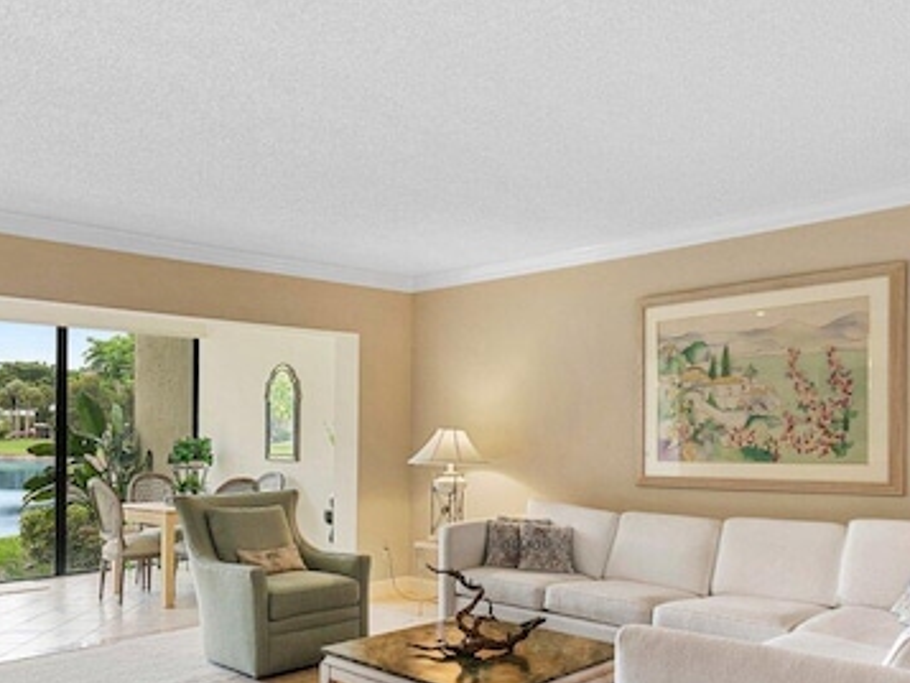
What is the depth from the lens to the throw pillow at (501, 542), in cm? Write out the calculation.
Edges: (501, 516), (501, 568)
Real size across the view ≈ 33.7 cm
Size in pixels = 568 - 516 = 52 px
Focal length ≈ 860 px
Depth = focal length × real size / size in pixels = 860 × 33.7 / 52 = 557.3 cm
